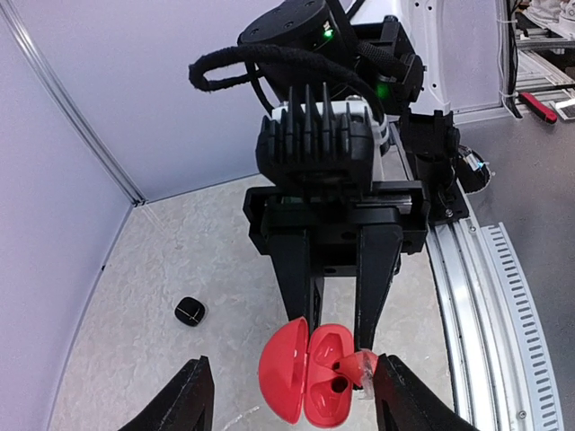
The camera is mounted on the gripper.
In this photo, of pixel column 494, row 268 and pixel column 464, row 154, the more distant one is pixel column 464, row 154.
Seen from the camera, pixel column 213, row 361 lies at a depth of 42.9 centimeters.
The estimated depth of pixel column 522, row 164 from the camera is 46.3 centimeters.
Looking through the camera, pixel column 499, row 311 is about 33.1 centimeters away.
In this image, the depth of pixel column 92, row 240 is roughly 70.9 centimeters.
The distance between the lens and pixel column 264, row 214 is 16.4 centimeters.
